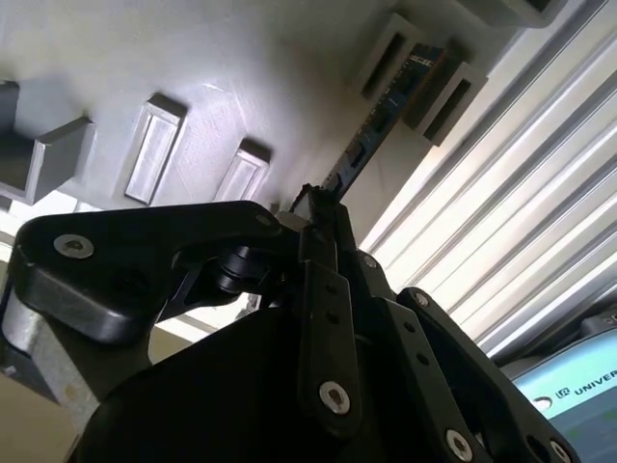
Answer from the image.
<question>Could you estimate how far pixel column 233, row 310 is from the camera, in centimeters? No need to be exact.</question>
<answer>26 cm.</answer>
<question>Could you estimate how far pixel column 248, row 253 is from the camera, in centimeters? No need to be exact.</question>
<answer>10 cm.</answer>
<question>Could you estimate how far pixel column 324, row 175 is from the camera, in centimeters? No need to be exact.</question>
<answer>21 cm.</answer>
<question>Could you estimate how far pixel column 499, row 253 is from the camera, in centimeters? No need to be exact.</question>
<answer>25 cm.</answer>
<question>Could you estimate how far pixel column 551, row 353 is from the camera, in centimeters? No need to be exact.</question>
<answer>26 cm.</answer>
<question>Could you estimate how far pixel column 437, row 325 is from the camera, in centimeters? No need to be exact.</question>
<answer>10 cm.</answer>
